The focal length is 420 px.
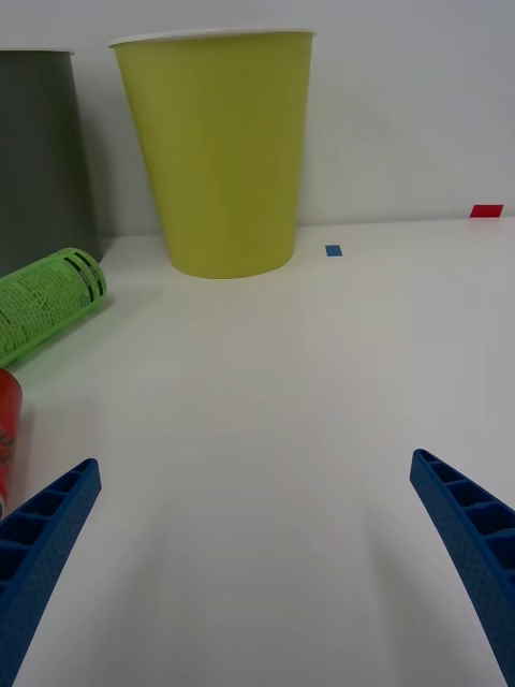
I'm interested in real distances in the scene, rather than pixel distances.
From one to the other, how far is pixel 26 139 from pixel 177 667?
0.462m

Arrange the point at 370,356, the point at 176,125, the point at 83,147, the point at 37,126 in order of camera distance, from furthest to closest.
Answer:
the point at 83,147 > the point at 37,126 > the point at 176,125 > the point at 370,356

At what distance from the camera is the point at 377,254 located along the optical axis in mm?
521

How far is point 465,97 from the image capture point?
53.9 cm

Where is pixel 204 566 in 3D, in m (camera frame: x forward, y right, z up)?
(0.203, -0.025, -0.108)

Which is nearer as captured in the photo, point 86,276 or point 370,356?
point 370,356

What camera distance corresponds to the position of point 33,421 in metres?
0.296

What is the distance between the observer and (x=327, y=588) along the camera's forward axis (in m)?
0.191

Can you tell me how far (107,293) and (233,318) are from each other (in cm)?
15.9

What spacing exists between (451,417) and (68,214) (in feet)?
1.472

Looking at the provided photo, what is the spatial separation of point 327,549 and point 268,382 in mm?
137

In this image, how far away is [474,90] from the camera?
535mm

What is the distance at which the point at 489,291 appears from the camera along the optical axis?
42.7cm

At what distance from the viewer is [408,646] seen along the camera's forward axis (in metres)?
0.171

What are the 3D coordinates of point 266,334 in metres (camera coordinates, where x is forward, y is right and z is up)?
(0.379, 0.010, 0.009)

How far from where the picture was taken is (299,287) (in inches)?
17.97

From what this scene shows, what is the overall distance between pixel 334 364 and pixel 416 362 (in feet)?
0.214

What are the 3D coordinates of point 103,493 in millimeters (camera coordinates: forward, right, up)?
(241, -88, -86)

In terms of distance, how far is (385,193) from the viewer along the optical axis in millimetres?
608

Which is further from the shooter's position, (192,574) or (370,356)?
(370,356)

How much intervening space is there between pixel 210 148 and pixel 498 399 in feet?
1.073

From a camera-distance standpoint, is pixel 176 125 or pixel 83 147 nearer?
pixel 176 125

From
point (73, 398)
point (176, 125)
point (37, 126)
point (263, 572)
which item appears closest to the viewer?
point (263, 572)
